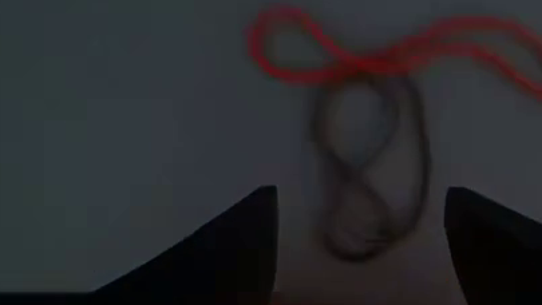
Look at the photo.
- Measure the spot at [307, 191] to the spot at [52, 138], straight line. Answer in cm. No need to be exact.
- 10 centimeters
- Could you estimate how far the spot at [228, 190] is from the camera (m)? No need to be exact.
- I'd estimate 0.17 meters.
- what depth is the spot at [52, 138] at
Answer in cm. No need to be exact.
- 17 centimeters from the camera.
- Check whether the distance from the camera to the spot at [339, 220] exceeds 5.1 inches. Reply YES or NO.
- YES.
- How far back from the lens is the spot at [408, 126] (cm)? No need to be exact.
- Approximately 15 centimeters.
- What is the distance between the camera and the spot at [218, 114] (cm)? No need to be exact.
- About 16 centimeters from the camera.
